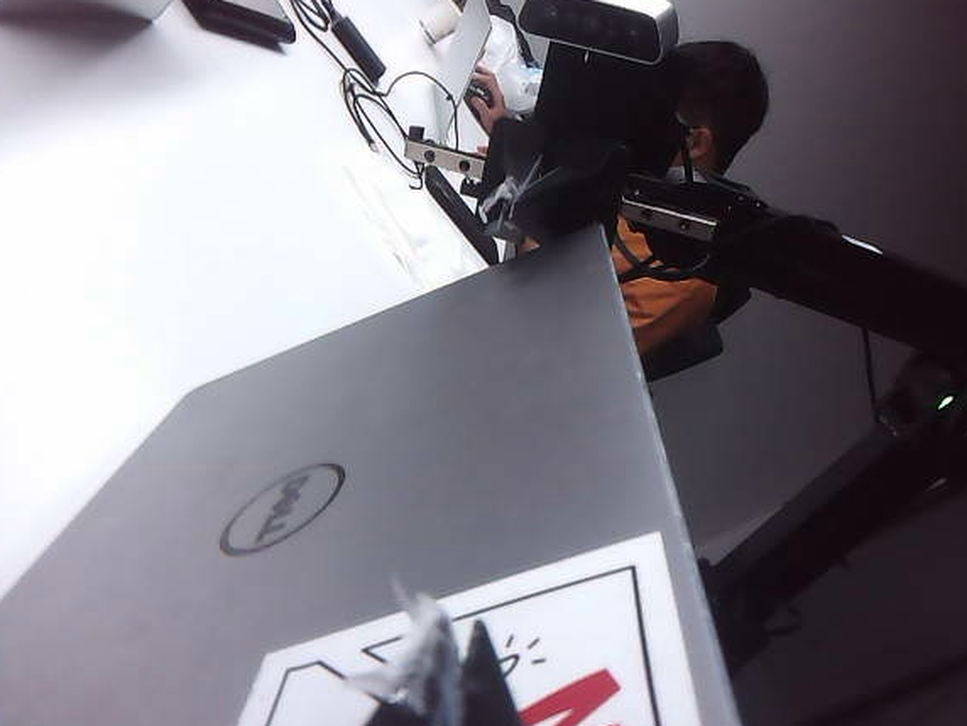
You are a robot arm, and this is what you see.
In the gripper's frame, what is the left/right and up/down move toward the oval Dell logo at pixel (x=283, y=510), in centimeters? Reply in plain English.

Move the gripper 6.6 centimeters left and 7.6 centimeters down.

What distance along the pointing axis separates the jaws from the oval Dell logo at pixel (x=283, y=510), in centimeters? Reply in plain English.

11.2 centimeters in the pointing direction.

